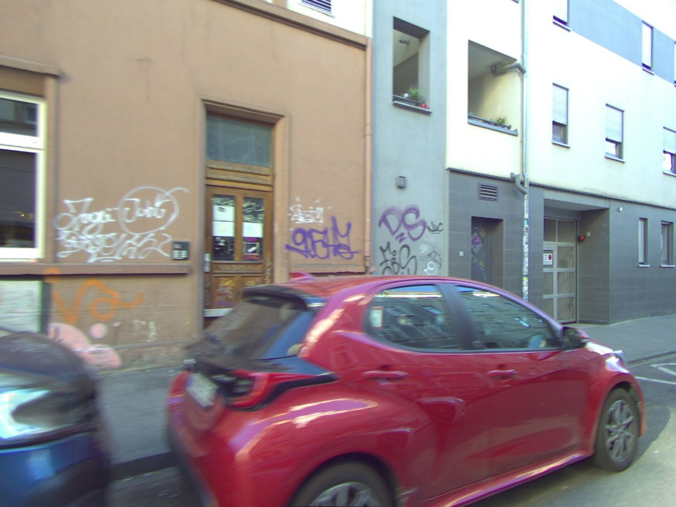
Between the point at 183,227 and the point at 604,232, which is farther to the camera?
the point at 604,232

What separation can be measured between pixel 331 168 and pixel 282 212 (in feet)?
3.78

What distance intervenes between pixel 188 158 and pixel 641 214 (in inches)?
525

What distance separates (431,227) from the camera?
8172 mm

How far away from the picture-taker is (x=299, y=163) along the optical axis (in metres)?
6.57

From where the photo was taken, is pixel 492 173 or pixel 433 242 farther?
pixel 492 173

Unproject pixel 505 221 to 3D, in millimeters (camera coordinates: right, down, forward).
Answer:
(3706, -674, 9283)

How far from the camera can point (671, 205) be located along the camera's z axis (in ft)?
44.8

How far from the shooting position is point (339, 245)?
274 inches

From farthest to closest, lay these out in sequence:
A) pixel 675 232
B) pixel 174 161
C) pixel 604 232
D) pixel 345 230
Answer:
1. pixel 675 232
2. pixel 604 232
3. pixel 345 230
4. pixel 174 161

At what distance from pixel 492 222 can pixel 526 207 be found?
106cm

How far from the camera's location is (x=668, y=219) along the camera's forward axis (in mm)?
13742

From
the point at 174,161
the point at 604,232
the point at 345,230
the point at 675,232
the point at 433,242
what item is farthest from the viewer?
the point at 675,232

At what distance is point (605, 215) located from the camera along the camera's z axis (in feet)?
38.2

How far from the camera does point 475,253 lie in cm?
918

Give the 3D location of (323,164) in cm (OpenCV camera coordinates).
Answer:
(-24, -139, 680)

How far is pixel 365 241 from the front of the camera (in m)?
7.20

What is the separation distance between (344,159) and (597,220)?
8.64m

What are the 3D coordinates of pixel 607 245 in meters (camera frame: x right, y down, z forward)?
(7.50, -0.21, 11.71)

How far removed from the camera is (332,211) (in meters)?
6.91

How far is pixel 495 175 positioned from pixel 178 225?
6.63 metres

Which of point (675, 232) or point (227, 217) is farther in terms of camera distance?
point (675, 232)

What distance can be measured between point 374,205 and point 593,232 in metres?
7.88
